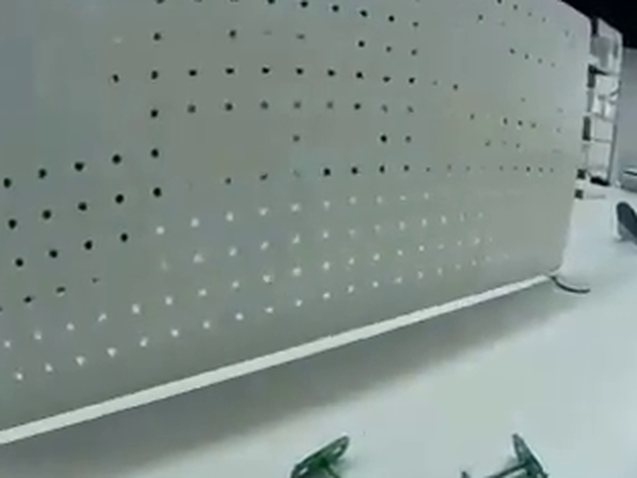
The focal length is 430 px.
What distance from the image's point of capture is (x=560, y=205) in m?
0.498

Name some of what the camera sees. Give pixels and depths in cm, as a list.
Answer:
- table (560, 368): 31.8 cm
- pegboard (233, 144): 29.3 cm

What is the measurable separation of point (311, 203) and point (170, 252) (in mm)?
112

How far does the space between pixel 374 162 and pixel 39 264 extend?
265mm

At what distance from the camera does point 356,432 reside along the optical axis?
0.865 ft

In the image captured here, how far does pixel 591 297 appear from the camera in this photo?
1.527 ft

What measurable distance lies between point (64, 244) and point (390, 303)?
0.939 ft

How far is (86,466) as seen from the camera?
0.230m

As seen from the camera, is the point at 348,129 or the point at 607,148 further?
the point at 607,148

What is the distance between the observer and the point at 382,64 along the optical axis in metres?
0.328

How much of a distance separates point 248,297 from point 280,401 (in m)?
0.082

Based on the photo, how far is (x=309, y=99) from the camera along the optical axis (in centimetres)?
31.0

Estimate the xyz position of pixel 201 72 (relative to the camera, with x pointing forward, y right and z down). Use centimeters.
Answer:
(26.8, -8.2, -11.2)

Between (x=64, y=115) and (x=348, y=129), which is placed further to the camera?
(x=348, y=129)

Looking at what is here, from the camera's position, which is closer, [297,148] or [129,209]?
[129,209]

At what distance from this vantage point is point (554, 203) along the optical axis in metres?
0.489

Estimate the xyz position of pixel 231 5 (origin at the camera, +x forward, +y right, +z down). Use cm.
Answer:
(26.2, -6.6, -16.1)

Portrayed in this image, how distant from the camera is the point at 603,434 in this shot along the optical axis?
0.231 meters
